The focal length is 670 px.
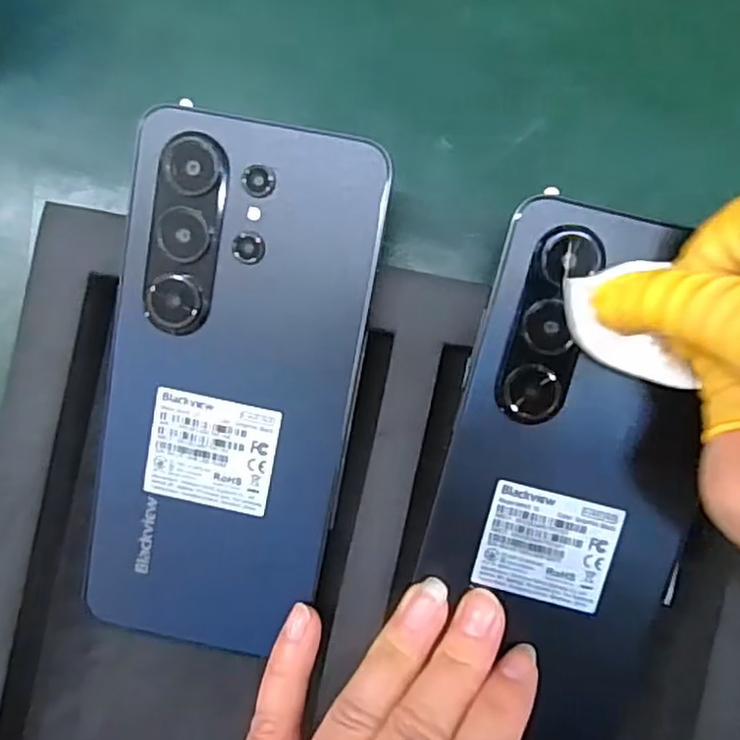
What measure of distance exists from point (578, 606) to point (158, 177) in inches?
7.28

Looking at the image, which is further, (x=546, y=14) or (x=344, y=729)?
(x=546, y=14)

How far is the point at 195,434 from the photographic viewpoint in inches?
8.42

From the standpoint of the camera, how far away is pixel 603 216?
0.198 meters

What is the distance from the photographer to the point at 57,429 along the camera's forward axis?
0.715 feet

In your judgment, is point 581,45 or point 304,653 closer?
point 304,653

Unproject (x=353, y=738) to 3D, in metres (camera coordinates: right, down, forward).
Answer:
(-0.005, 0.106, 0.195)

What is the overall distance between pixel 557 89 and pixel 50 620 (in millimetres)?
258

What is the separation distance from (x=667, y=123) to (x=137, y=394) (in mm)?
201

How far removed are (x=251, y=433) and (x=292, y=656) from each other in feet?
0.230

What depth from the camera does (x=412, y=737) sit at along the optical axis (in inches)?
7.57

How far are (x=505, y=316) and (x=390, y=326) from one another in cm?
3.6

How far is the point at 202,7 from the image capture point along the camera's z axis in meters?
0.253

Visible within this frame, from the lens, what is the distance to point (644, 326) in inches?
7.08

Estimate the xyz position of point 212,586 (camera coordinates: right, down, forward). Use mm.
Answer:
(-52, 71, 223)

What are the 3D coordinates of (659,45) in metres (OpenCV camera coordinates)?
(0.102, -0.114, 0.237)

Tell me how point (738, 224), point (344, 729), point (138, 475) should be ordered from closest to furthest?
1. point (738, 224)
2. point (344, 729)
3. point (138, 475)

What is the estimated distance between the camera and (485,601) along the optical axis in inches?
8.25

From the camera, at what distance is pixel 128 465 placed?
21.7cm

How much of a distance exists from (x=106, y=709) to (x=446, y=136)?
0.236 meters

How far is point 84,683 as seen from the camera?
0.236 m

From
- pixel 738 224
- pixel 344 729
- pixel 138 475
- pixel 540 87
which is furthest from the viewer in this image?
pixel 540 87
